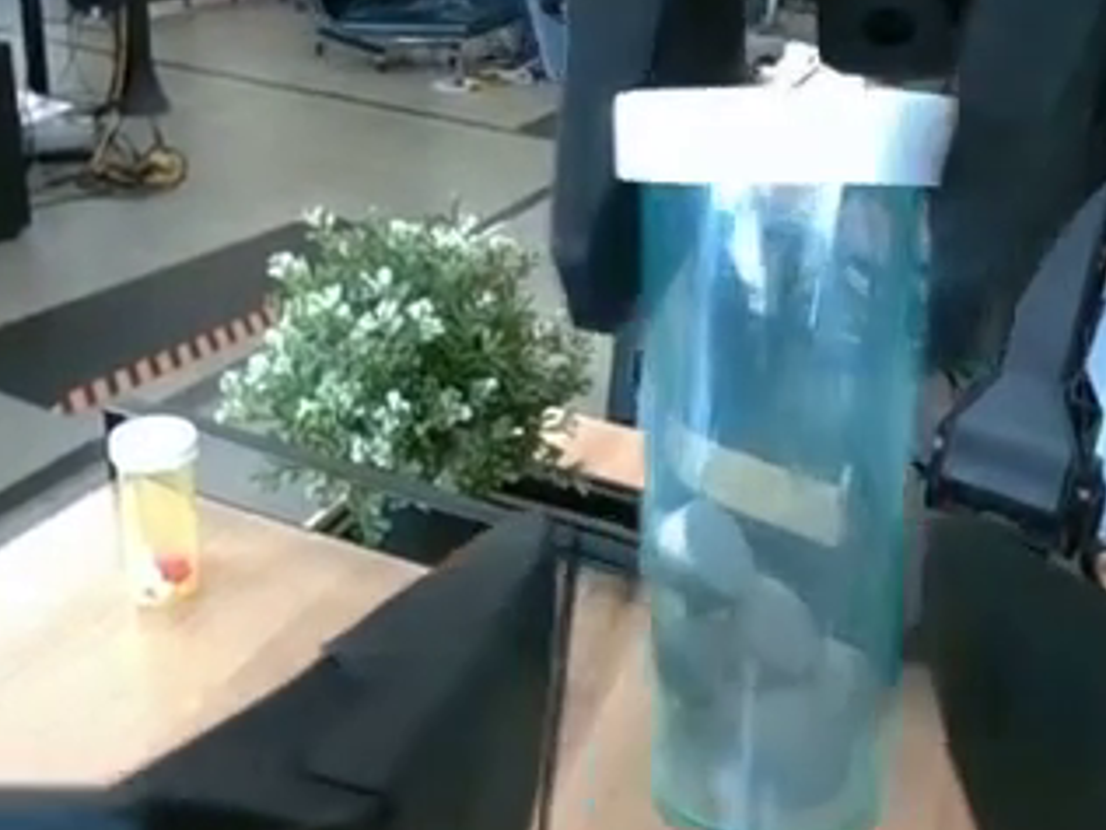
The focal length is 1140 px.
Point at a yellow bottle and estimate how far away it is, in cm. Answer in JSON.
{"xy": [155, 439], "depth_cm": 38.0}
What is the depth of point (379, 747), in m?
0.062
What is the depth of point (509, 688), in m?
0.083
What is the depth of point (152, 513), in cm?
38.1
